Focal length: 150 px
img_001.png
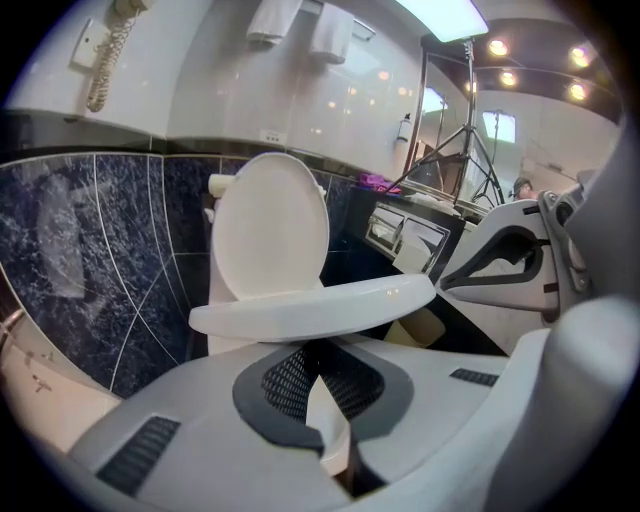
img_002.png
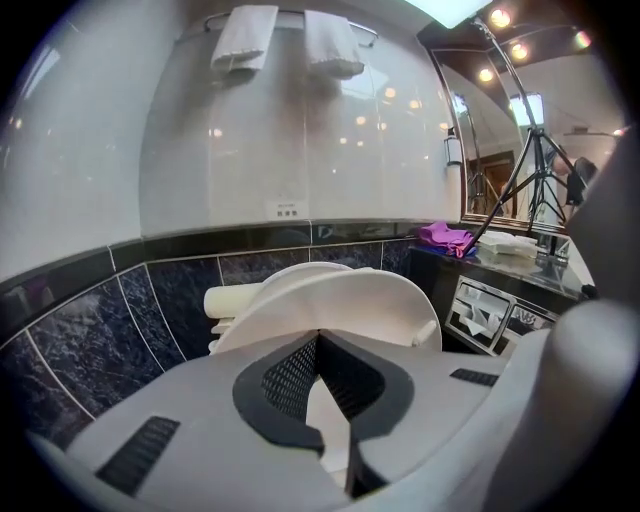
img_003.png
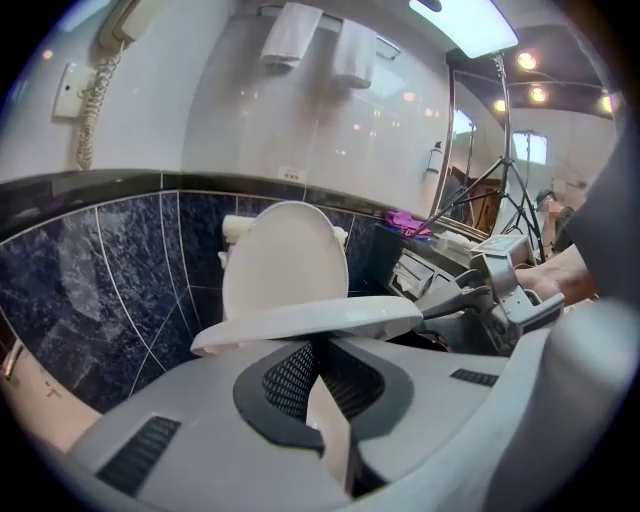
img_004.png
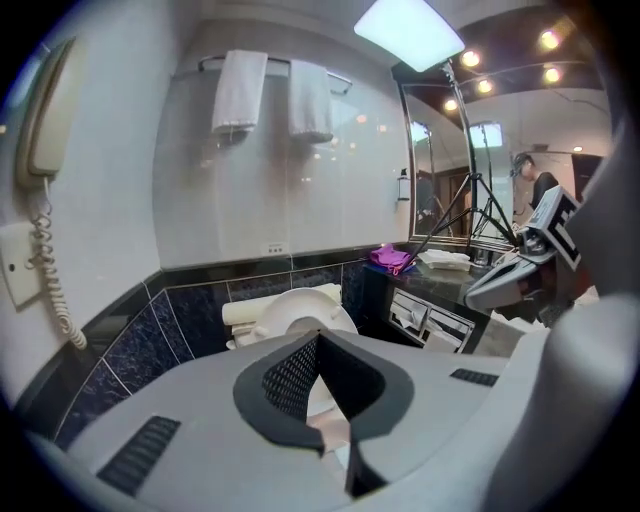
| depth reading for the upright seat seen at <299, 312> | 377 mm |
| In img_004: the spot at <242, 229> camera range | 464 mm |
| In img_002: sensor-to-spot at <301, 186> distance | 349 mm |
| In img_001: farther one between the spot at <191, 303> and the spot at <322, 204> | the spot at <191, 303> |
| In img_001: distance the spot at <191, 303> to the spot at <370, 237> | 981 mm |
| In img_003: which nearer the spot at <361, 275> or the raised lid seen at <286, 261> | the raised lid seen at <286, 261> |
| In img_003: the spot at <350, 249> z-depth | 685 mm |
